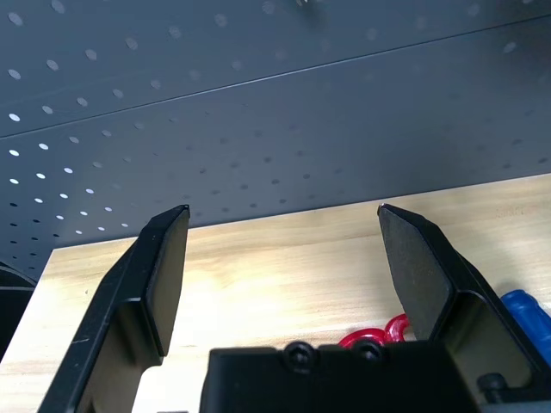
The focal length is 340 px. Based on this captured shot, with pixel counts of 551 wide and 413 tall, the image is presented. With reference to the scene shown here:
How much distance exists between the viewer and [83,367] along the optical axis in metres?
0.063

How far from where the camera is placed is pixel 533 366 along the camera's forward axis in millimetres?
65
